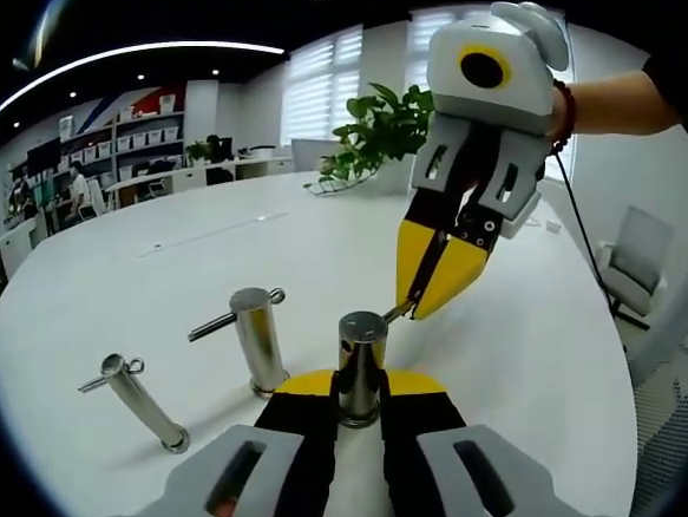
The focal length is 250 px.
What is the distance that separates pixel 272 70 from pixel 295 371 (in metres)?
5.52

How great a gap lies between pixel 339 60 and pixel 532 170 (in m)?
3.84

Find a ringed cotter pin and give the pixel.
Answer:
(122, 368)

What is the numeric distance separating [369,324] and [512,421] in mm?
116

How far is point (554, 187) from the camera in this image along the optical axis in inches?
59.26

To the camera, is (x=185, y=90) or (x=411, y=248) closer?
(x=411, y=248)

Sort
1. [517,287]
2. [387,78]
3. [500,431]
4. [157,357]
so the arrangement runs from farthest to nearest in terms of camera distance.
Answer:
[387,78] → [517,287] → [157,357] → [500,431]

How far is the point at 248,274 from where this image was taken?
0.837 feet

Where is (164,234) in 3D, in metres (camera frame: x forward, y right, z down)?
(0.366, -0.327, -0.044)

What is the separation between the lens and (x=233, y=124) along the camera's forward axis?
15.245 ft

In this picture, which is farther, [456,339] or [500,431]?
[456,339]

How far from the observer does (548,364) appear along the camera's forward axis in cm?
13.6

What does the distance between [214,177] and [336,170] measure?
3.35 meters

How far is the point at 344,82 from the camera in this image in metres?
2.81

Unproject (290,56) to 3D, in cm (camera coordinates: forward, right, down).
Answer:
(338.9, -102.1, -371.7)

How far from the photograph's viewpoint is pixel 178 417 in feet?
0.32

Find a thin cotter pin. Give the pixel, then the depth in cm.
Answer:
(395, 313), 11.6 cm

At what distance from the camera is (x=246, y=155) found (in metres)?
3.51

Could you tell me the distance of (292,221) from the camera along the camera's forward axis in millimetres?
430
